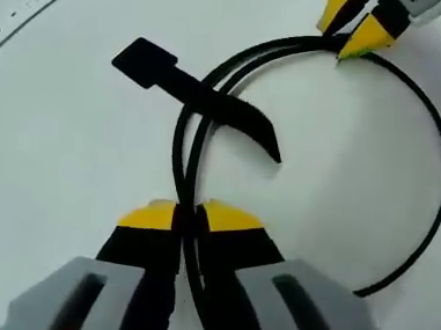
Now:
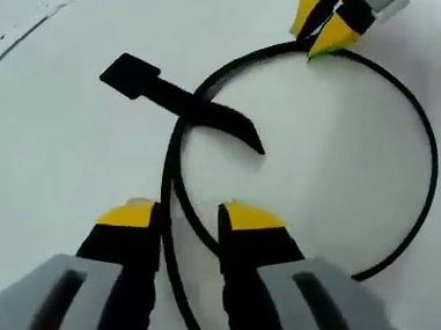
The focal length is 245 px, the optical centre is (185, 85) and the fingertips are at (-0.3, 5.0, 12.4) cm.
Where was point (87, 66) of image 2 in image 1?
[100, 48]
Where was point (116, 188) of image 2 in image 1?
[129, 183]
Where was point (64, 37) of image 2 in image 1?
[78, 17]
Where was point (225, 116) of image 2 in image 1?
[244, 113]
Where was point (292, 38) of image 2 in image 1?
[318, 33]
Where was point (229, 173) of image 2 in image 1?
[243, 174]
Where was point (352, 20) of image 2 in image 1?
[387, 23]
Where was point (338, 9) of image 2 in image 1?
[374, 10]
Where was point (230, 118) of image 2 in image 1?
[249, 116]
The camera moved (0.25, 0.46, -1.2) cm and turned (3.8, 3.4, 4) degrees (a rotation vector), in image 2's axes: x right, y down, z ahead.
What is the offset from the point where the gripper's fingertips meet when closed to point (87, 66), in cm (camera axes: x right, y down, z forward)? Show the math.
Same point in image 1: (100, 48)
Lens distortion: small
With the camera's turn undone = (100, 48) rotated by (-3.8, -3.4, -4) degrees = (82, 70)
Disparity in x = 82 - 87 = -5 px, too small to triangulate
Depth by eye ≈ 21.2 cm
Right of the camera ≈ -9.0 cm
Down from the camera ≈ -1.8 cm
From the fingertips = (right, down, depth) - fingertips = (-9.0, -1.8, 21.2) - (-0.3, 5.0, 12.4) = (-8.7, -6.8, 8.8) cm
If I closed now, would that point be between the fingertips? no
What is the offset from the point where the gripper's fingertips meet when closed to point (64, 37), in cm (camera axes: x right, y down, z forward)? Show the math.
Same point in image 1: (78, 17)
Lens distortion: too large to triangulate
Depth by eye ≈ 24.7 cm
Right of the camera ≈ -13.6 cm
Down from the camera ≈ -5.4 cm
From the fingertips = (right, down, depth) - fingertips = (-13.6, -5.4, 24.7) - (-0.3, 5.0, 12.4) = (-13.3, -10.4, 12.3) cm
If I closed now, would that point be between the fingertips? no
